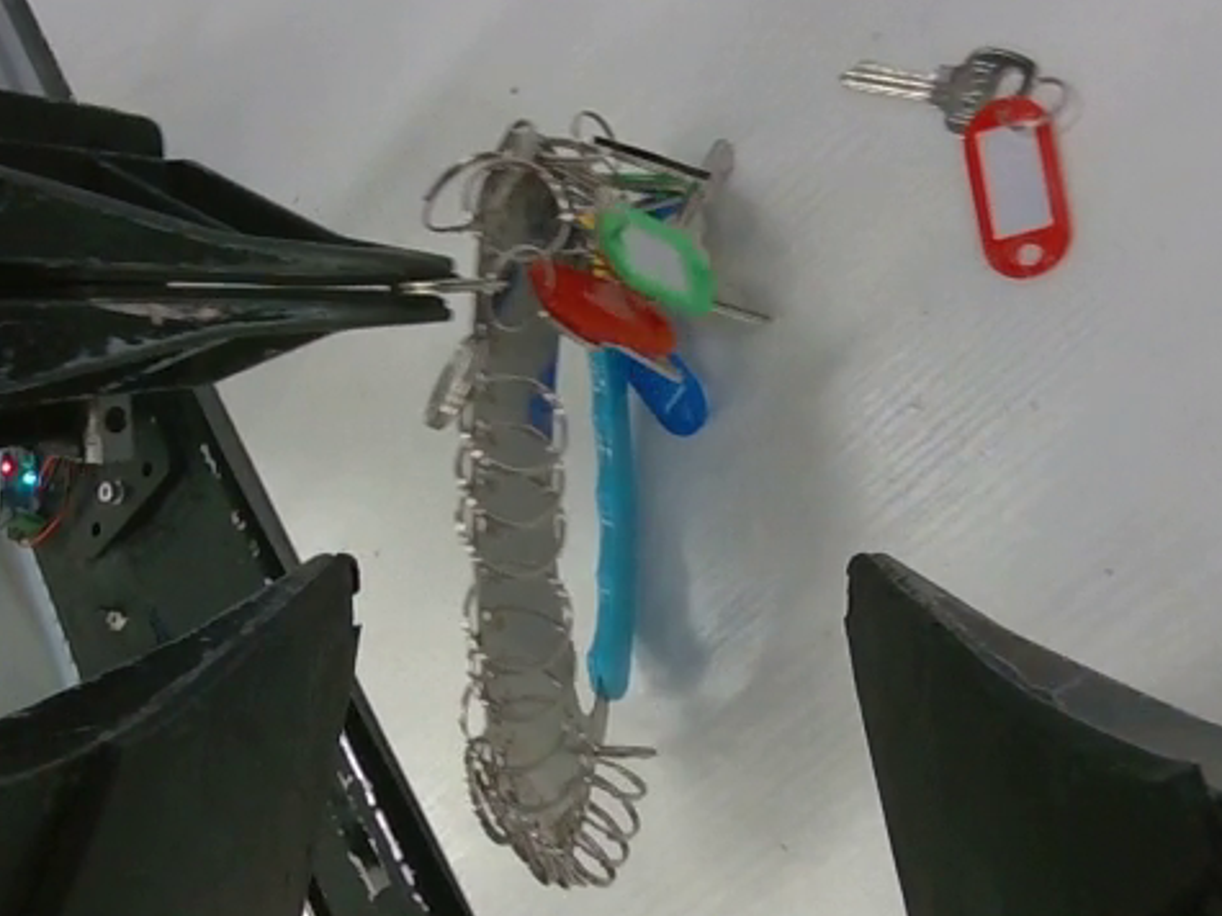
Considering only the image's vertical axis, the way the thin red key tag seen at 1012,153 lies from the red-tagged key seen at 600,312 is up.
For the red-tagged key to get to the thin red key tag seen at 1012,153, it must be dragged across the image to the right.
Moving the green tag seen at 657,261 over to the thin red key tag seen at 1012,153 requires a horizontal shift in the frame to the right.
